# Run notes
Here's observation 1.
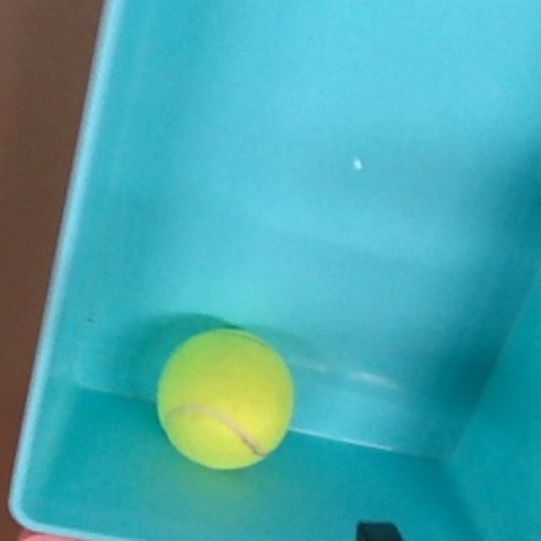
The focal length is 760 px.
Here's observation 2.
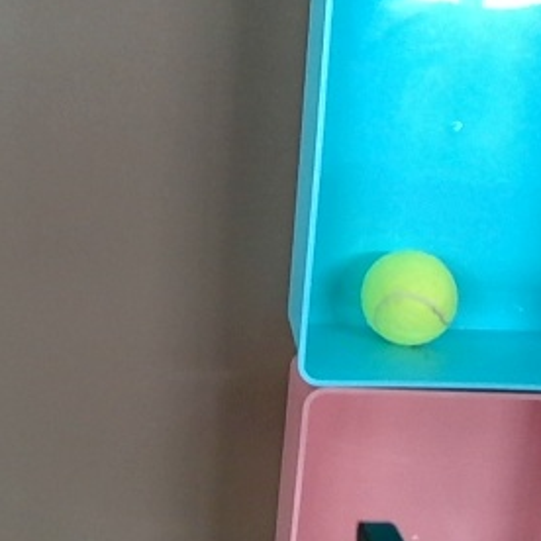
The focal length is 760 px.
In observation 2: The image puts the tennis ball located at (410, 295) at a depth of 507 millimetres.
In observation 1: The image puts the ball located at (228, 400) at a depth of 344 millimetres.
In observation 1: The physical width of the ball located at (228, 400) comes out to 64 millimetres.
